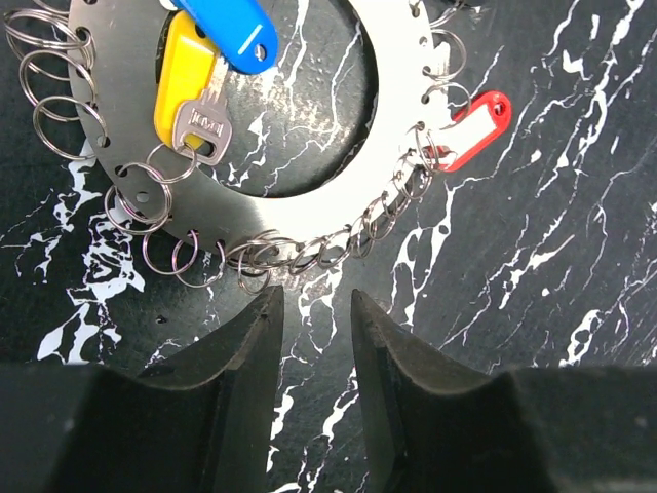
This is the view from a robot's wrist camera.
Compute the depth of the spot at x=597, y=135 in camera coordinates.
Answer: Around 22.7 cm
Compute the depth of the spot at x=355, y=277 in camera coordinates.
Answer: Around 20.2 cm
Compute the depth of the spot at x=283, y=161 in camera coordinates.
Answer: Around 17.1 cm
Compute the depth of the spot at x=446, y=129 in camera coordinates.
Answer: Around 18.8 cm
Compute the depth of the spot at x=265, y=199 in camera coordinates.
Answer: Around 16.4 cm
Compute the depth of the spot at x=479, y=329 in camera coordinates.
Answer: Around 24.5 cm
